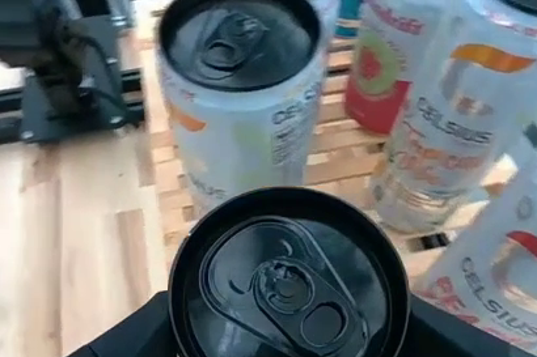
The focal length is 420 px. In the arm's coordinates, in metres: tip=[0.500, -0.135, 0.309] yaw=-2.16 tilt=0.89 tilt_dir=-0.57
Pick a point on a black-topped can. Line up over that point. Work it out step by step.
Black-topped can: at (288, 305)
Going straight down, the gripper lands at: (287, 306)
Gap right in the image ~ -0.001 m
Gap up in the image ~ -0.006 m
Image right, in the arm's axes = (cos(yaw), sin(yaw)) = (cos(-2.16), sin(-2.16)) = (-0.556, -0.831)
Image up, in the arm's axes = (-sin(yaw), cos(yaw)) = (0.831, -0.556)
Move = gap right * image right + gap up * image up = -0.001 * (-0.556, -0.831) + (-0.006) * (0.831, -0.556) = (-0.004, 0.004) m
Goal = tip + move = (0.500, -0.135) + (-0.004, 0.004) = (0.496, -0.131) m
Distance to move = sqrt((-0.004)**2 + 0.004**2) = 0.006 m
Lined up already (within 0.02 m)? 0.006 < 0.02, so yes
